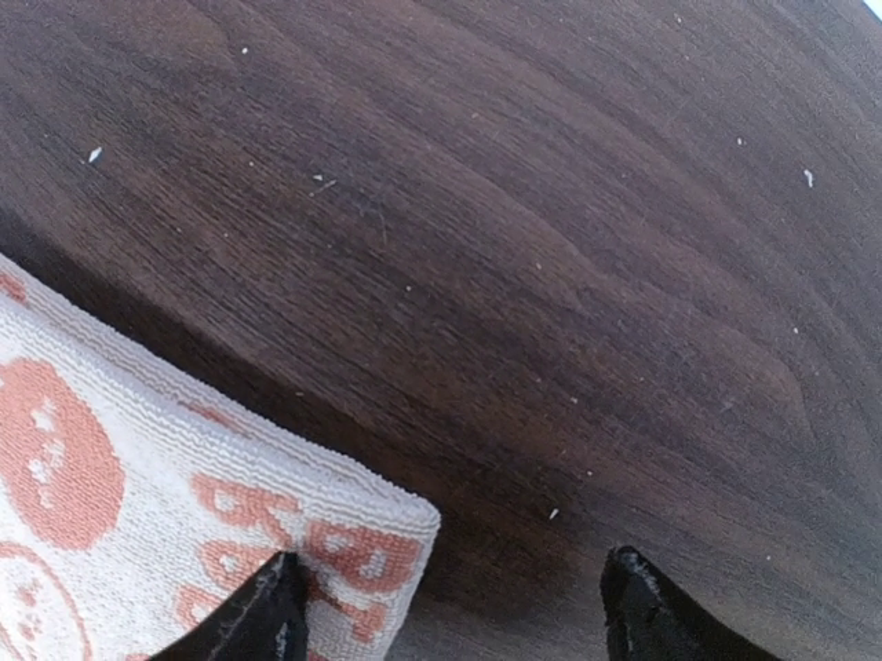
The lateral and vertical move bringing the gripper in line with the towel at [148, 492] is 69 mm to the left and 18 mm up.
